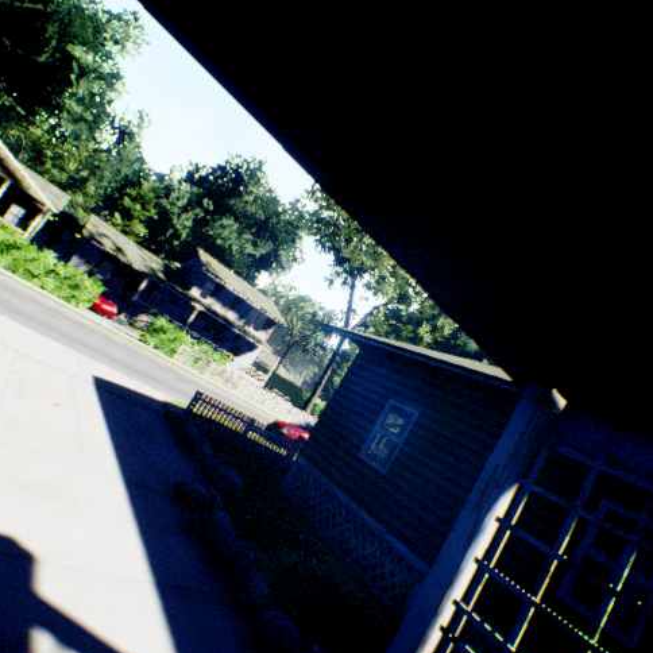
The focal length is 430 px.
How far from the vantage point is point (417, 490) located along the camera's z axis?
854 cm

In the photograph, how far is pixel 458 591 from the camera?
3.35 metres

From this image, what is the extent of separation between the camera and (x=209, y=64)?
213cm

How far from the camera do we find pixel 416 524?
8.16 meters

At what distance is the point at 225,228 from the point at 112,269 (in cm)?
2169

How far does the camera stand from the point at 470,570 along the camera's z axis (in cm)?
339

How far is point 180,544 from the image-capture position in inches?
228

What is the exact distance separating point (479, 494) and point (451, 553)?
1.74ft

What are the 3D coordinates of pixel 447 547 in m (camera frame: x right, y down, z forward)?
(1.01, 1.83, 3.46)

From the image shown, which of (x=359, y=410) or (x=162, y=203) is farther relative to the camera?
(x=162, y=203)

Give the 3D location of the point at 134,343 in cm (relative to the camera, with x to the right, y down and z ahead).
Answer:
(-1044, 98, 2401)

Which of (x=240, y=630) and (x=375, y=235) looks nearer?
(x=375, y=235)

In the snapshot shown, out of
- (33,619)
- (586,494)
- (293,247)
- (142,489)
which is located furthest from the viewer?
(293,247)

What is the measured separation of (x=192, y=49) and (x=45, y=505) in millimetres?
5100

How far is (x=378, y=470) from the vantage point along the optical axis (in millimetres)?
9493

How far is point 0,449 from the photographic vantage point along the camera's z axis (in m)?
5.61

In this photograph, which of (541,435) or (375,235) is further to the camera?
(541,435)

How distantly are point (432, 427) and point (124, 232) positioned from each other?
55664 mm

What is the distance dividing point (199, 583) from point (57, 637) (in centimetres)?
199

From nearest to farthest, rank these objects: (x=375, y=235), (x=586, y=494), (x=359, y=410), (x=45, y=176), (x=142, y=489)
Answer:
(x=375, y=235)
(x=586, y=494)
(x=142, y=489)
(x=359, y=410)
(x=45, y=176)

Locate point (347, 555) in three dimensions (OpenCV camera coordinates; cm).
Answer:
(49, 514, 943)

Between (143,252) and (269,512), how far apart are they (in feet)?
139

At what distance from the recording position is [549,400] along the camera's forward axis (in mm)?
3522
